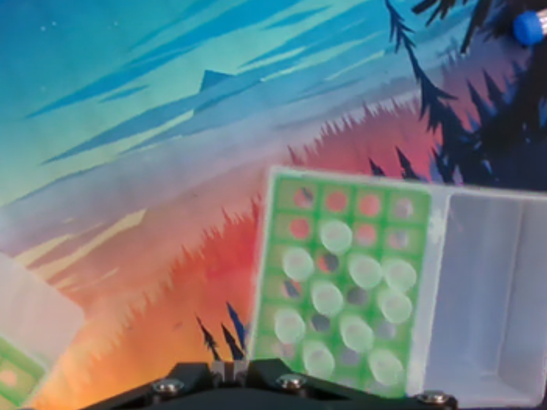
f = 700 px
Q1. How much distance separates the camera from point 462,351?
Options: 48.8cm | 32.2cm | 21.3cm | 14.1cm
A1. 48.8cm

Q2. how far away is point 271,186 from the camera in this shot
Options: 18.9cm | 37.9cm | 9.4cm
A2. 37.9cm

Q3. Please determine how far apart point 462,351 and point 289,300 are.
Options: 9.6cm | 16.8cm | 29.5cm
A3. 16.8cm

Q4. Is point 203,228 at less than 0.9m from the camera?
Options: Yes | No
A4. Yes

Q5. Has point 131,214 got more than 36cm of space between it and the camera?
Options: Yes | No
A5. Yes

